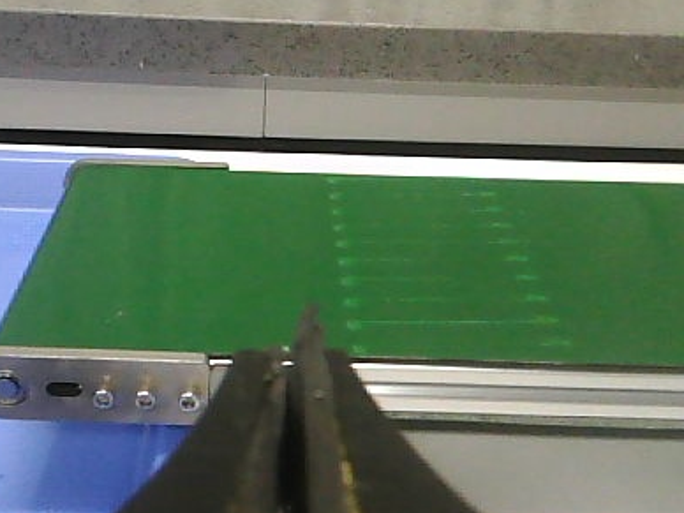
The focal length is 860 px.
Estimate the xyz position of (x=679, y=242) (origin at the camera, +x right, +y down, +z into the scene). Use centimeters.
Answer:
(15.0, -0.7, 39.8)

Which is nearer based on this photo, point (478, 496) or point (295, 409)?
point (295, 409)

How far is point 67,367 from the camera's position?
0.29 m

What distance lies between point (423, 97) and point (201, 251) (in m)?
0.30

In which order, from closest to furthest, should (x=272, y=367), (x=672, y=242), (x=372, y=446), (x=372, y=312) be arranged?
(x=372, y=446), (x=272, y=367), (x=372, y=312), (x=672, y=242)

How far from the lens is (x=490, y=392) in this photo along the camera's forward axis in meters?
0.31

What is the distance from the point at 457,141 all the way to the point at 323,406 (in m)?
0.56

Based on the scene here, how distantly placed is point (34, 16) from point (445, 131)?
0.971ft

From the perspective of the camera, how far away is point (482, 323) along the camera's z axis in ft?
1.09

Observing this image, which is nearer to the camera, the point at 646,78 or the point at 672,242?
the point at 672,242

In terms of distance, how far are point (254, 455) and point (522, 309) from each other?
0.27 meters

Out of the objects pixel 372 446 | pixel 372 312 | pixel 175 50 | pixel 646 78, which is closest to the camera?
pixel 372 446

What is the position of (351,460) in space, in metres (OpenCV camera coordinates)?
(0.001, 0.020, 0.087)

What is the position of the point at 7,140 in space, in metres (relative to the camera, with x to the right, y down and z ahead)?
(-0.240, -0.083, 0.607)

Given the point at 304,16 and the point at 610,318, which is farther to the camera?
the point at 304,16

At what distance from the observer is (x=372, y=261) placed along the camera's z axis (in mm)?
365

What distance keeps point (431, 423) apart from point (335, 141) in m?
0.32

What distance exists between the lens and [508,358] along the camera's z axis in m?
0.31

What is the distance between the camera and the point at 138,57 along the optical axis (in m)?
0.57

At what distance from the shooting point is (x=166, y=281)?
1.118ft

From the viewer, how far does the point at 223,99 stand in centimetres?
60.4

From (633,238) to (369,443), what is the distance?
1.093 ft

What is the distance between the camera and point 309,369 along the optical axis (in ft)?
0.37
